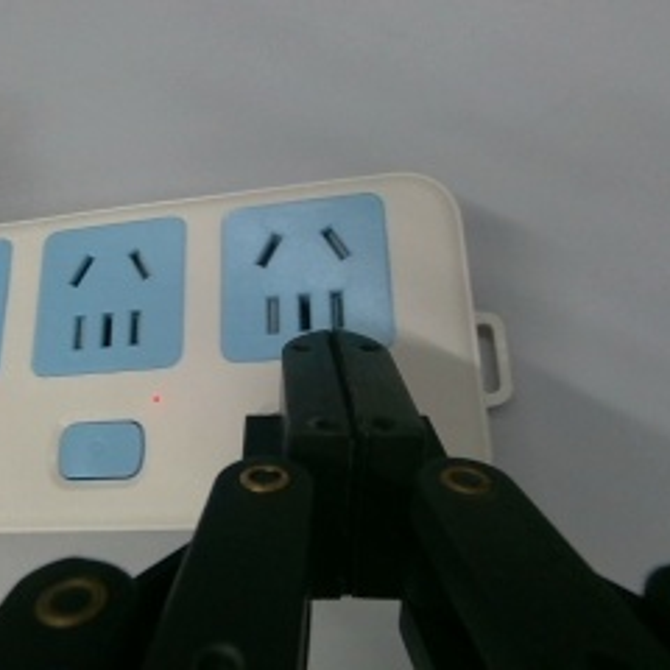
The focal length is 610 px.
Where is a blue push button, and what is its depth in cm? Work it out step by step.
Position in the image: (101, 448)
Opposite edges: (101, 422), (101, 478)
Size in pixels = 478 − 422 = 56 px
True size ≈ 1.1 cm
Depth = focal length × true size ÷ size in pixels = 610 × 1.1 ÷ 56 = 12.0 cm
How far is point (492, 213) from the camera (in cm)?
14.7
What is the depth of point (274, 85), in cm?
17.1
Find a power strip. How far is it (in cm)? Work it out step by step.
Position in the image: (15, 375)
Opposite edges: (77, 217), (117, 530)
Size in pixels = √((117 − 77)² + (530 − 217)²) = 316 px
True size ≈ 6.9 cm
Depth = focal length × true size ÷ size in pixels = 610 × 6.9 ÷ 316 = 13.3 cm
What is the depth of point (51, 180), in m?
0.178
